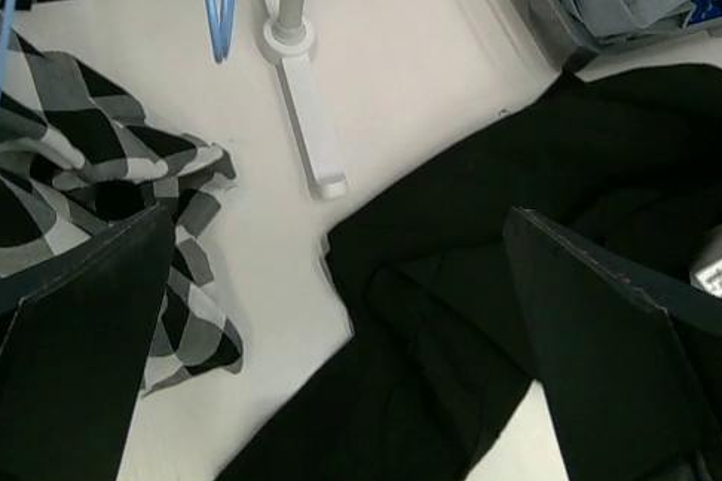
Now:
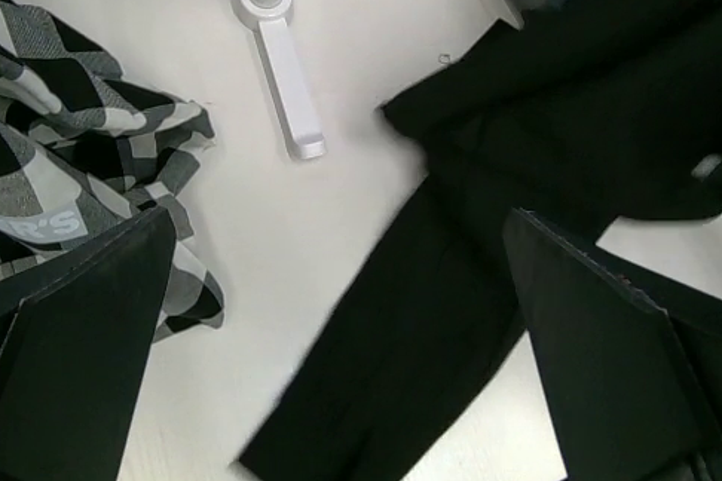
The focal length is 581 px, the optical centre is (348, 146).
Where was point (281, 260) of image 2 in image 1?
[301, 303]
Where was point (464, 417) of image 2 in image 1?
[486, 470]
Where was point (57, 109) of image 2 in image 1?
[80, 164]
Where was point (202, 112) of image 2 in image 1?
[224, 154]
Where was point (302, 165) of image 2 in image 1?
[323, 205]
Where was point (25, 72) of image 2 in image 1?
[49, 131]
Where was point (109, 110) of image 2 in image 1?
[131, 160]
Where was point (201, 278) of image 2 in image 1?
[220, 326]
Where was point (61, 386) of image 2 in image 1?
on the gripper
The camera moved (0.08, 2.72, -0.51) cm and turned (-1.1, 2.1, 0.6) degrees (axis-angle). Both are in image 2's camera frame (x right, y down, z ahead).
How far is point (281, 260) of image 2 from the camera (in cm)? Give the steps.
In image 1: (301, 303)
Lens distortion: small
Without the rotation = (301, 303) rotated by (1.1, -2.1, -0.6) degrees = (281, 292)
Shift in y = 292 - 260 = 32 px
Pixels from centre = 292 - 146 = 146 px
Depth = (focal length * move down - pixels from centre * move ahead) / shift = (581 * 2.72 - 146 * (-0.51)) / 32 = (1580.32 - (-74.46)) / 32 = 1654.78 / 32 = 51.7 cm
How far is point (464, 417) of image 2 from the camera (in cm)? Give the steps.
In image 1: (486, 470)
Lens distortion: small
Without the rotation = (486, 470) rotated by (1.1, -2.1, -0.6) degrees = (466, 452)
Shift in y = 452 - 417 = 35 px
Pixels from centre = 452 - 146 = 306 px
Depth = (focal length * move down - pixels from centre * move ahead) / shift = (581 * 2.72 - 306 * (-0.51)) / 35 = (1580.32 - (-156.06)) / 35 = 1736.38 / 35 = 49.6 cm
